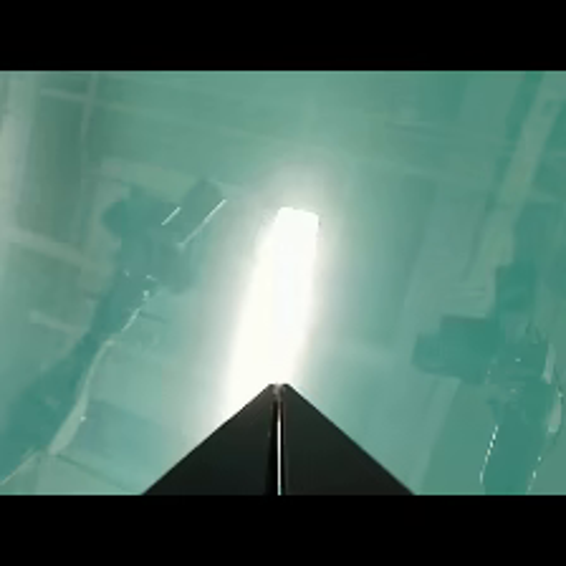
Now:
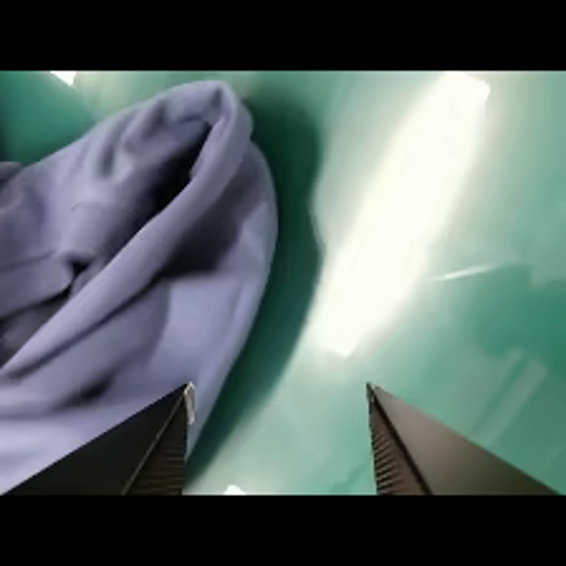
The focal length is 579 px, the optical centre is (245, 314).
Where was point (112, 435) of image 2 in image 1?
on the gripper
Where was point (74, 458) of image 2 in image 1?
on the gripper
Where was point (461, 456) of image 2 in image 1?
on the gripper
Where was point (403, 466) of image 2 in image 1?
on the gripper
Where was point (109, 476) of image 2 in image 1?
on the gripper
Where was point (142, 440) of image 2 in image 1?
on the gripper
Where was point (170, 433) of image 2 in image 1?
on the gripper
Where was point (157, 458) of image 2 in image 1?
on the gripper
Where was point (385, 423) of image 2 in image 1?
on the gripper
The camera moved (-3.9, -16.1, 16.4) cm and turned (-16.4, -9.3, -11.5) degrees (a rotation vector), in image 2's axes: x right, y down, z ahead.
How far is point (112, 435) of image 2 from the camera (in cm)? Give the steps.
Same point in image 1: it moves with the camera, so can't triangulate
Depth ≈ 13.0 cm
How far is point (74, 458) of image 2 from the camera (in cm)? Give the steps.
Same point in image 1: it moves with the camera, so can't triangulate
Depth ≈ 11.9 cm
